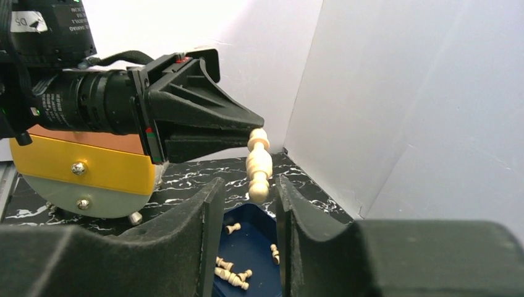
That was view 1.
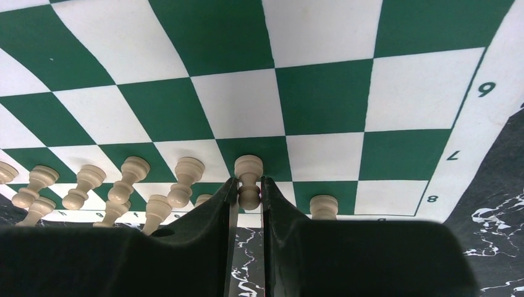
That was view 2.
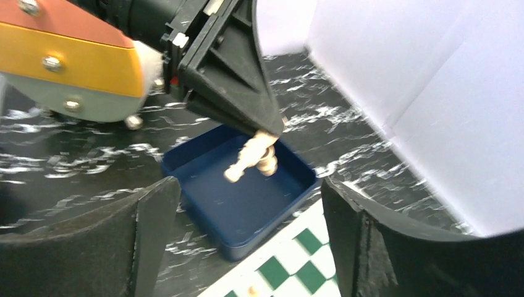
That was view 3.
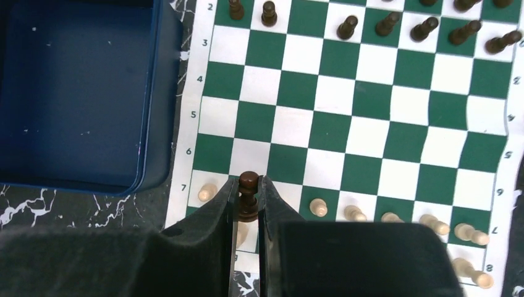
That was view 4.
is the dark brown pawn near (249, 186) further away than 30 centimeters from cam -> No
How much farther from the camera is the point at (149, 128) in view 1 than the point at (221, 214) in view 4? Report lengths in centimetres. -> 11.2 centimeters
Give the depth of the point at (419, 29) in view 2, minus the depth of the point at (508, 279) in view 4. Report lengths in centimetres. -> -17.1 centimeters
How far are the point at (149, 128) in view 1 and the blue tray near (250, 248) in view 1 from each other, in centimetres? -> About 39.8 centimeters
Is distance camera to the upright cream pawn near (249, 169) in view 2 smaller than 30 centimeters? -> Yes
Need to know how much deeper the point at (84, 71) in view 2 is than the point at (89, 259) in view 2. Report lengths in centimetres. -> About 8.5 centimeters
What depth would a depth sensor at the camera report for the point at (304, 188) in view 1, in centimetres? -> About 76.8 centimeters
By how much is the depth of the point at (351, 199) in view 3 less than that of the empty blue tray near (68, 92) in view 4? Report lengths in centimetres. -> 15.7 centimeters
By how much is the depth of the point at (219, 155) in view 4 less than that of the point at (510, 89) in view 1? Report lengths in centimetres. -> 16.9 centimeters
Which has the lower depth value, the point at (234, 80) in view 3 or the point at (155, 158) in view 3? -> The point at (234, 80) in view 3
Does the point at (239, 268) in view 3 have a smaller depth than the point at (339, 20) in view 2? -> No
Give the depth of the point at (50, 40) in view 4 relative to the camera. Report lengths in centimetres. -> About 27.5 centimeters
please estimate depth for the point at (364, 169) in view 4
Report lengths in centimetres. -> About 26.3 centimeters
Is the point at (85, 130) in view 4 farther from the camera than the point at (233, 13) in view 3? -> Yes
